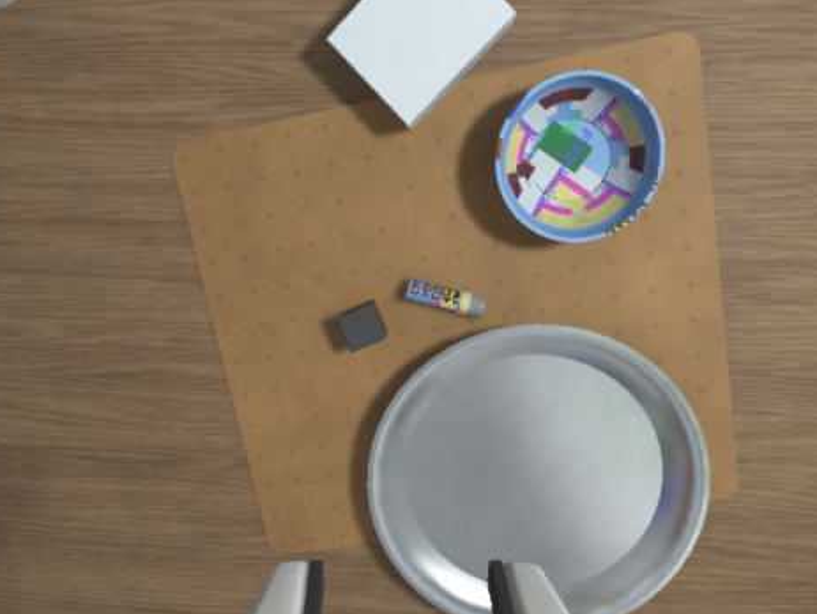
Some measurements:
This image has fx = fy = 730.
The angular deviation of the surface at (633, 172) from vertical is 33 deg.
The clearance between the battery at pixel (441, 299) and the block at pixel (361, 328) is 0.8 in.
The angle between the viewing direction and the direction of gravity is 11 deg.
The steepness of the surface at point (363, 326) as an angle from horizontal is 0 deg.
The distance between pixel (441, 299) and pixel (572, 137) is 4.9 in.
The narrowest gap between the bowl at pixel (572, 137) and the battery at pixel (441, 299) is 2.2 in.
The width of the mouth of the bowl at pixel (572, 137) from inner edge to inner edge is 3.4 in.
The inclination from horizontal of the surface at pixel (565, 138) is 0 deg.
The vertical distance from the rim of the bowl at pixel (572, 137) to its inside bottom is 1.4 in.
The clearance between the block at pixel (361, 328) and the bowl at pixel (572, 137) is 4.0 in.
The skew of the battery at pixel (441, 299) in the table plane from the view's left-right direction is 14 deg.
